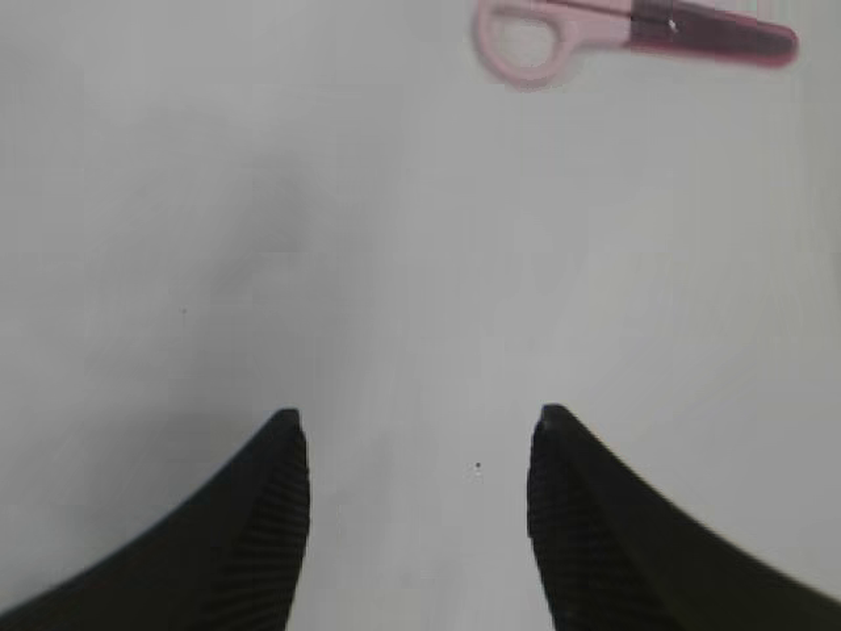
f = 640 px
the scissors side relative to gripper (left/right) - right
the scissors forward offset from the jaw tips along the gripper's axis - 13.8 cm
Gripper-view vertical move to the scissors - up
